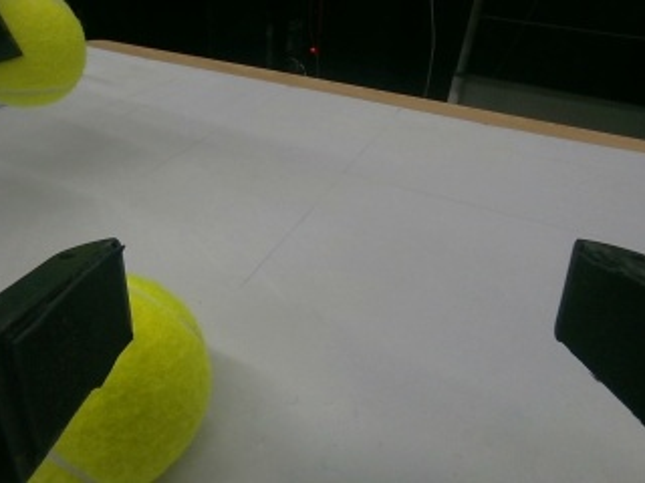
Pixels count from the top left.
What depth does the camera see the ball at pixel (51, 51) at in inches?

8.7 in.

Of the two, the spot at pixel (506, 33) and the spot at pixel (37, 29), which is closest to the camera?

The spot at pixel (37, 29).

At what distance from the camera does the spot at pixel (222, 27) appear in inches?

56.6 in.

Which is nearer to us in this shot, the spot at pixel (629, 43) or the spot at pixel (321, 87)?

The spot at pixel (321, 87).

What distance separates the spot at pixel (103, 145) from the camera in inches?

12.7 in.

Along the viewing direction, how far away is the spot at pixel (599, 139) in inches?

17.0 in.

Please determine how far apart the spot at pixel (629, 43) and the ball at pixel (51, 51) are. I need it in inches.

58.8 in.

how far is the spot at pixel (103, 145) from the spot at pixel (506, 33) in real life
I need it in inches.

55.1 in.

